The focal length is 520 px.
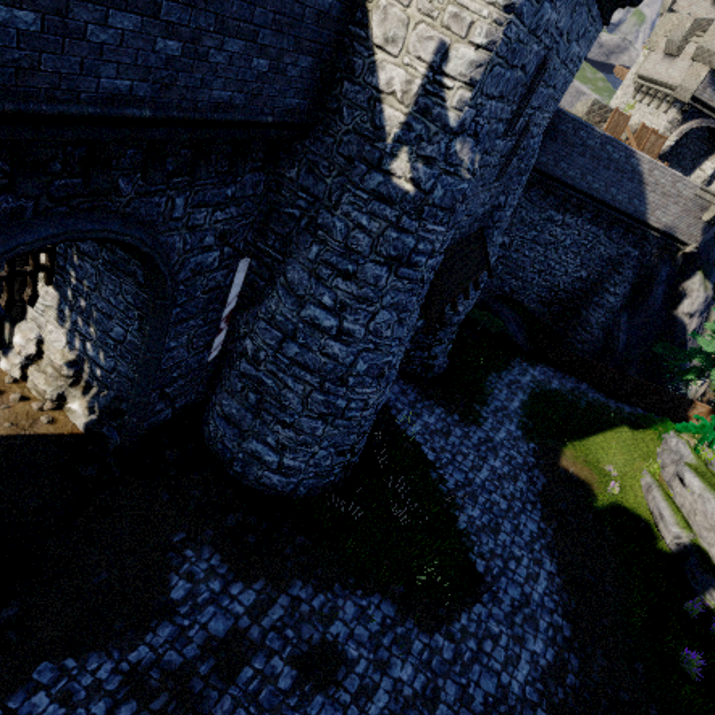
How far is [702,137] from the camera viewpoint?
28.4 meters

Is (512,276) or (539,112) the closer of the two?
(539,112)

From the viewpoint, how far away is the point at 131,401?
40.1 ft

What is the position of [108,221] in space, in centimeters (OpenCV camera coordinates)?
(-375, -209, 818)

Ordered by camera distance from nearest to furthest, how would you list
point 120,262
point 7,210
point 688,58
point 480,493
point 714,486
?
1. point 7,210
2. point 120,262
3. point 480,493
4. point 714,486
5. point 688,58

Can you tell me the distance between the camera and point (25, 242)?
714 centimetres

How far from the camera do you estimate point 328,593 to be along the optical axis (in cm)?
1214

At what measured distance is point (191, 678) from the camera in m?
9.91

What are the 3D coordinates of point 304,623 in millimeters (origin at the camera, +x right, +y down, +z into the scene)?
(-1085, 5711, 11403)

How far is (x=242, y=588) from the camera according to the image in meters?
11.5

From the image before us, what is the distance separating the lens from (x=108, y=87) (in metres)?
6.43

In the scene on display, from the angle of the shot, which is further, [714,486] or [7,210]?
[714,486]

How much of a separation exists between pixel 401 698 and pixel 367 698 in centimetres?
77

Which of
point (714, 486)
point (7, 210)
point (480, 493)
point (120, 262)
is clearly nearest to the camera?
point (7, 210)

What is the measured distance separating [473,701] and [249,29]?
44.7 ft

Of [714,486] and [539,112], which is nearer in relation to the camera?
[539,112]

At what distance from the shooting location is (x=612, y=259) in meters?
26.3

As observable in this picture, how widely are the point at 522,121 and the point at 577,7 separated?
2.82m

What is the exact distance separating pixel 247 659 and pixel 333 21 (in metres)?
12.1

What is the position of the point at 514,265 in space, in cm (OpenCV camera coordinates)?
(837, -489, 2658)

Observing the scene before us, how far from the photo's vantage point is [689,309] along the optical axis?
88.4 feet

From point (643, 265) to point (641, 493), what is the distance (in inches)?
521

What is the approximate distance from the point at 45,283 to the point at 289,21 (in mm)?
7955
